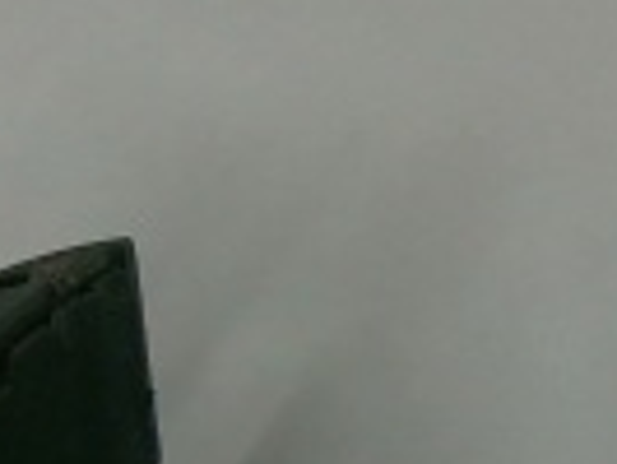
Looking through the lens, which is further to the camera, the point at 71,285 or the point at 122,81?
the point at 122,81

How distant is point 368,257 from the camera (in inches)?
5.13

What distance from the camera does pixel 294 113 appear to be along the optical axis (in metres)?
0.142

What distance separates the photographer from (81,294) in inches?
3.26

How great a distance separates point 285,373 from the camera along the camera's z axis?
123mm

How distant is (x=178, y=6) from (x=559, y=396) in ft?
0.254

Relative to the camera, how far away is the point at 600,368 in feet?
0.398

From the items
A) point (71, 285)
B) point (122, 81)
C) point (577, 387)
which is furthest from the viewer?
point (122, 81)

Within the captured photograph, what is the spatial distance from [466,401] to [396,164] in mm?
35

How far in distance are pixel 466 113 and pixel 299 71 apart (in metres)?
0.024

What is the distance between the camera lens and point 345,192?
0.135 metres

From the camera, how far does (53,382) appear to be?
79 mm

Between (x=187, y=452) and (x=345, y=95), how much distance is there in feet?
0.175

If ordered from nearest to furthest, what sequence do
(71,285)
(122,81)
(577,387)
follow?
(71,285), (577,387), (122,81)

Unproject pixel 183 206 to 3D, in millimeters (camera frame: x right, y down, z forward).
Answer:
(-15, -3, 135)

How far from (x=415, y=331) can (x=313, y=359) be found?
0.013m

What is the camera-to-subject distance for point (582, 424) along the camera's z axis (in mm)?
118

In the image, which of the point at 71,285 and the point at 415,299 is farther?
the point at 415,299

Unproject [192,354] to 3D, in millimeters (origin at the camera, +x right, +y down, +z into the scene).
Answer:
(-13, 14, 125)

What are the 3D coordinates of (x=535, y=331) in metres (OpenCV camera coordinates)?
(0.029, 0.013, 0.124)

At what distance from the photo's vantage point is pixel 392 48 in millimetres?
147
